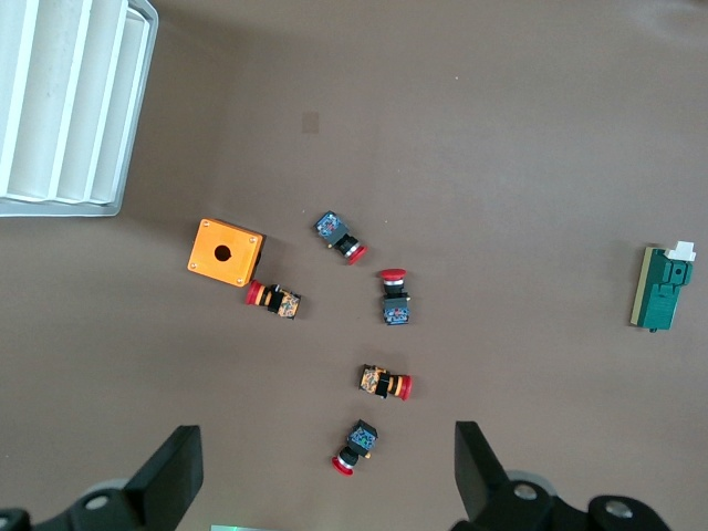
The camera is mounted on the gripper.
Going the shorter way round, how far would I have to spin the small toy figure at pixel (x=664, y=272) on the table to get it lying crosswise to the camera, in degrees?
84
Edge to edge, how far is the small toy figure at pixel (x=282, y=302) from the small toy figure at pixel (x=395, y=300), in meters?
0.119
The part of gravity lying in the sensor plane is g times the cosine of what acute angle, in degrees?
83
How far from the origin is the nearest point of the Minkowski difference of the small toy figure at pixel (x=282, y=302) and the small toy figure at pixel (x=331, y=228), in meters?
0.082
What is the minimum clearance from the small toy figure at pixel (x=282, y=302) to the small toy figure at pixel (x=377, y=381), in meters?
0.130
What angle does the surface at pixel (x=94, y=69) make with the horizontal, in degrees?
80
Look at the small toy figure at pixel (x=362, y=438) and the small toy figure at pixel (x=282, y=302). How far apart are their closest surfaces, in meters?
0.192
